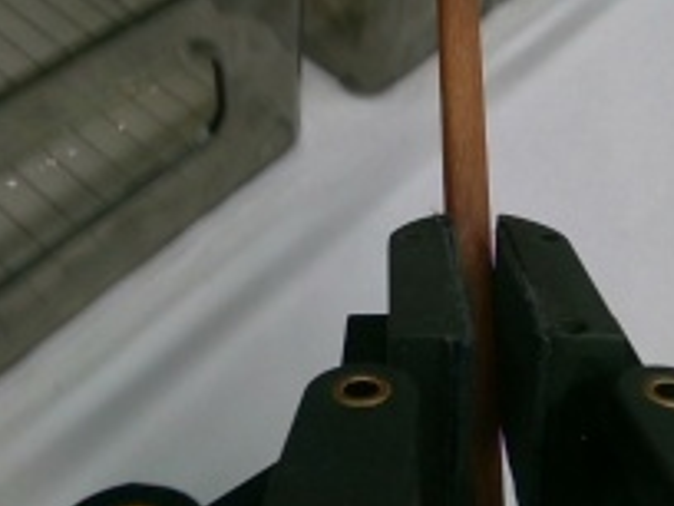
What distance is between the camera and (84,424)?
178mm

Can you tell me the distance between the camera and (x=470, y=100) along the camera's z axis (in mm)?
105

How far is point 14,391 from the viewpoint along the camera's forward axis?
18.1cm

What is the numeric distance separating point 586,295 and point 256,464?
0.11 m

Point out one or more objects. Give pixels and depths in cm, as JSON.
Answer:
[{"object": "brown wooden chopstick", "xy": [460, 47], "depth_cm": 10.9}]

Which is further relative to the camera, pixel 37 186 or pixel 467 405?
pixel 37 186

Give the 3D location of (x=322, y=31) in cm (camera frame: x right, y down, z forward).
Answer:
(-0.4, -7.1, 23.0)

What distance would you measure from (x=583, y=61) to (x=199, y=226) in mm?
152

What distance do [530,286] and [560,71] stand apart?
192 millimetres

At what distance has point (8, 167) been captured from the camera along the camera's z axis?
14.1 centimetres

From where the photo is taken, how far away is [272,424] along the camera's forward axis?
0.18m

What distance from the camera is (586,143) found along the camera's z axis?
0.23 m

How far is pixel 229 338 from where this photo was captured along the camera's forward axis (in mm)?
191

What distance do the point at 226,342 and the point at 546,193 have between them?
0.356 feet

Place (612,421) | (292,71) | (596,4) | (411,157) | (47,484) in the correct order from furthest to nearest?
1. (596,4)
2. (411,157)
3. (292,71)
4. (47,484)
5. (612,421)

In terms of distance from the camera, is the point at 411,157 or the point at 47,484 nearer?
the point at 47,484

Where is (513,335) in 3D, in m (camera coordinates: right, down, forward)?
(0.021, 0.010, 0.085)

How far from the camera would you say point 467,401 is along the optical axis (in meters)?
0.08
